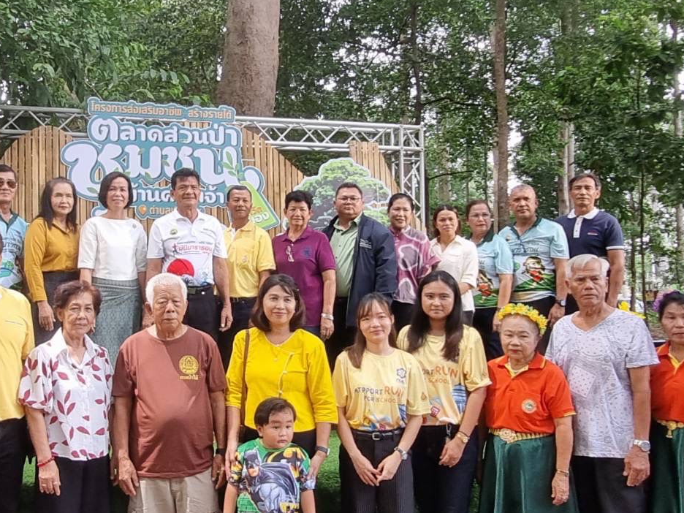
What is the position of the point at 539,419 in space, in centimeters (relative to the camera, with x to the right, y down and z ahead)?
(85, 71, 342)

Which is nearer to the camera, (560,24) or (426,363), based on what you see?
(426,363)

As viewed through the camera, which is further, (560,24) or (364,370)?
(560,24)

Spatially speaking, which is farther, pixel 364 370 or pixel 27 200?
pixel 27 200

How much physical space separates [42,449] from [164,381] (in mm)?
563

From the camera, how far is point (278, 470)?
3.03 metres

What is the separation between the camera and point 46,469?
2933 millimetres

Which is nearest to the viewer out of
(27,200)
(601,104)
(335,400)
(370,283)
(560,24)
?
(335,400)

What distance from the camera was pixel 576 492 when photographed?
3.56 metres

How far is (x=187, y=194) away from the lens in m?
4.23

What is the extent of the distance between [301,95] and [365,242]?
8938 millimetres

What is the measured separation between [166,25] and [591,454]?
10997mm

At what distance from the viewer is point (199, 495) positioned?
10.3ft

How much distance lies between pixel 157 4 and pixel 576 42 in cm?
637

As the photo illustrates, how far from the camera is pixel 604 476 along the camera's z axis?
11.4ft

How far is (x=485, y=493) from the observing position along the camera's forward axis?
11.6 ft

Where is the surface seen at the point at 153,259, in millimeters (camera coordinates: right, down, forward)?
(-1064, 14, 4167)

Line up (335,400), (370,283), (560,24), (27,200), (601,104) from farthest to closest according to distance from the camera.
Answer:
(560,24) → (601,104) → (27,200) → (370,283) → (335,400)

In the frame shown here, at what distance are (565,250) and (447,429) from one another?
5.60 feet

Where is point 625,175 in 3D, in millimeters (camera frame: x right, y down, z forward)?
(2693, -775, 7651)

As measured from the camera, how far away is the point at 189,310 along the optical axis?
4096 mm

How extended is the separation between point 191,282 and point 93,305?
109cm

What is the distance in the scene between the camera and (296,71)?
503 inches
